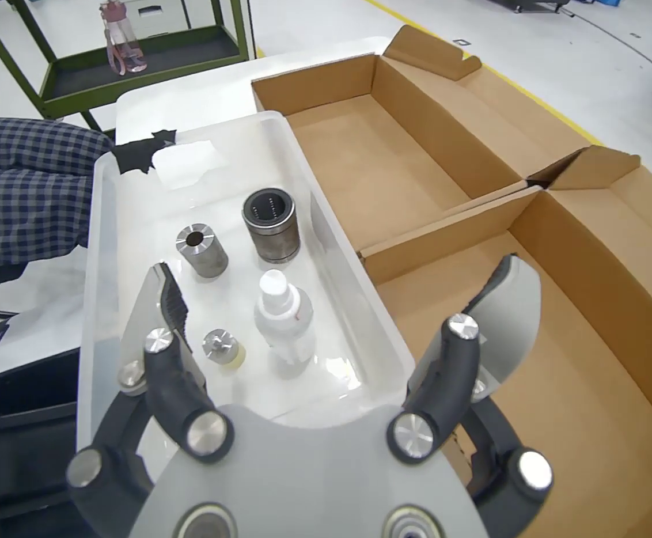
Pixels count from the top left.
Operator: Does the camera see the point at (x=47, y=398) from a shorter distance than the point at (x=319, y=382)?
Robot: nope
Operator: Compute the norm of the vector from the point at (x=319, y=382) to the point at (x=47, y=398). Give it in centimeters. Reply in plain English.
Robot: About 62.6 centimetres.
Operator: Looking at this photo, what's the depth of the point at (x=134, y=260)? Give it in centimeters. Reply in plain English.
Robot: The point at (x=134, y=260) sits about 31.1 centimetres away.
